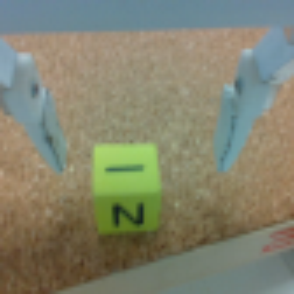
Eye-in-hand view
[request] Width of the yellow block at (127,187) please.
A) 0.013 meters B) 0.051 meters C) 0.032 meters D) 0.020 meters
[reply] C) 0.032 meters
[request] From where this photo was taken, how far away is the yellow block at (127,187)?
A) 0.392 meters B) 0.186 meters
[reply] B) 0.186 meters
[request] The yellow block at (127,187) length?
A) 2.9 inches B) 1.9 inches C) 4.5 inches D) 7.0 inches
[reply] B) 1.9 inches
